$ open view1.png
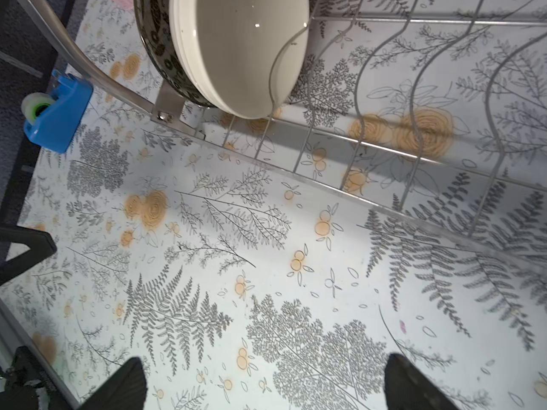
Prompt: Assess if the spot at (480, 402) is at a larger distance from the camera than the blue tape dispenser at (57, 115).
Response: No

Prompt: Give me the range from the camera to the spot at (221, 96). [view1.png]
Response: 7.6in

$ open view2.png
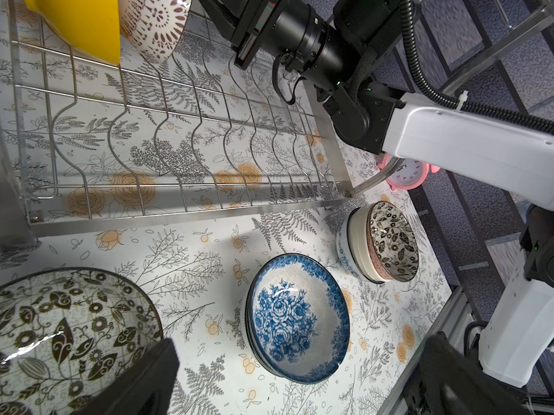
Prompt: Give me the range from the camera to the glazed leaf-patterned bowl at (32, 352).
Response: 7.8in

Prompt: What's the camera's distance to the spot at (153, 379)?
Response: 3.4in

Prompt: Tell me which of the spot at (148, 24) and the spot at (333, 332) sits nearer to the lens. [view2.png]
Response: The spot at (148, 24)

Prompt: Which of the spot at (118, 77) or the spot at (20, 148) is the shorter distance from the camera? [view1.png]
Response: The spot at (118, 77)

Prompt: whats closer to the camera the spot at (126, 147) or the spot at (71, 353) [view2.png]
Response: The spot at (71, 353)

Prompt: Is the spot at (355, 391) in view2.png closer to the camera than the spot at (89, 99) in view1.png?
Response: Yes

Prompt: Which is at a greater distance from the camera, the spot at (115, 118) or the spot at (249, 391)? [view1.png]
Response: The spot at (115, 118)

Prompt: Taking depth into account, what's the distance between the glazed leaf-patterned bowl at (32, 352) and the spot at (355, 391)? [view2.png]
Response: 14.3in

